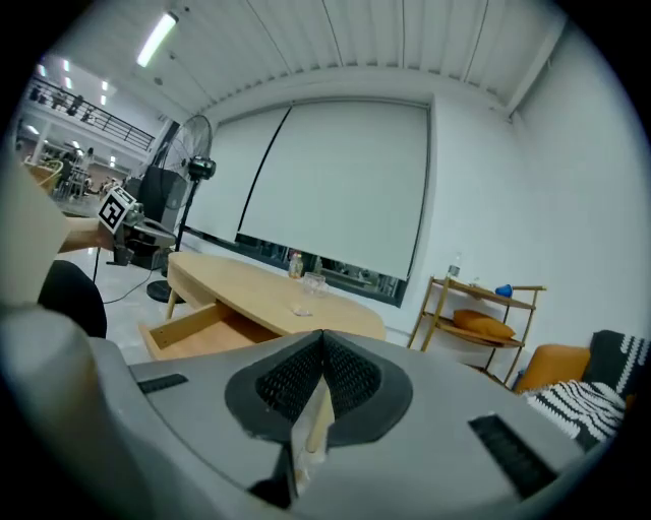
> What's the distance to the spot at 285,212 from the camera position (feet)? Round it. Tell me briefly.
Close to 5 feet.
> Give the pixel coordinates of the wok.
I can't spot any wok.
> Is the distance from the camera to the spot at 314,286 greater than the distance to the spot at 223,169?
No.
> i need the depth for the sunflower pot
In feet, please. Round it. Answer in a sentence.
I can't find the sunflower pot in this picture.
